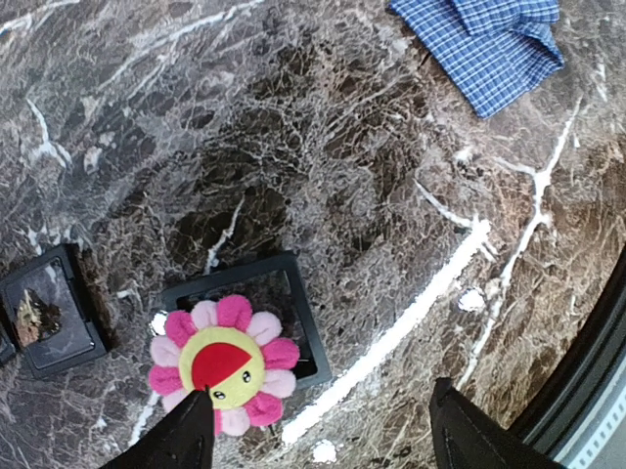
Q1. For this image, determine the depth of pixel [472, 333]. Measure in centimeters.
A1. The depth is 18.5 cm.

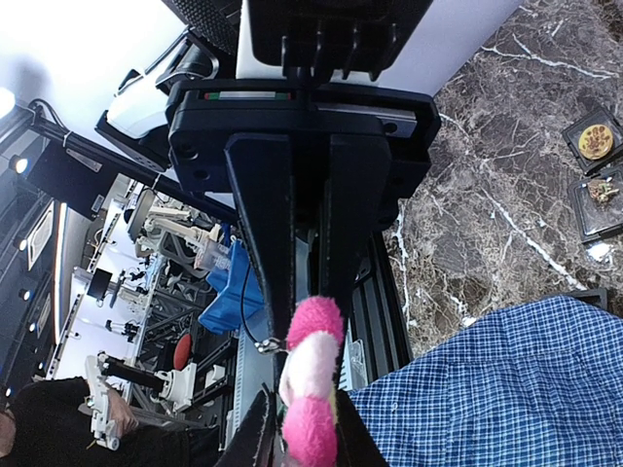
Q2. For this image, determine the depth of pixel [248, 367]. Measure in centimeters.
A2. The depth is 74.7 cm.

